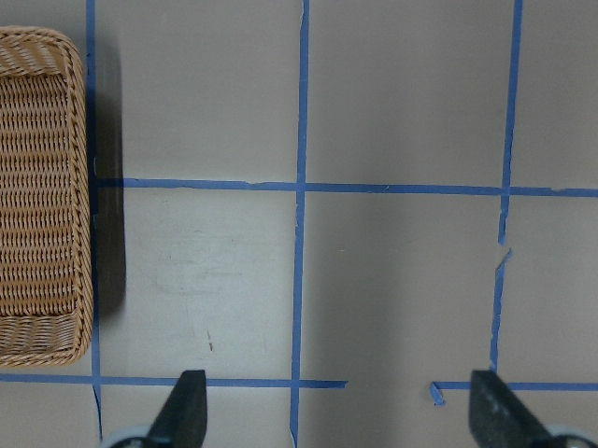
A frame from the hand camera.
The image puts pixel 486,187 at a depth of 50.9 cm.
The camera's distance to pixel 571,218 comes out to 51.4 cm.
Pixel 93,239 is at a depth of 50.9 cm.
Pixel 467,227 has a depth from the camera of 51.3 cm.
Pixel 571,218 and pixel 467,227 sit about 12.4 cm from each other.
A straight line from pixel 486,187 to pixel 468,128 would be 7.2 cm long.
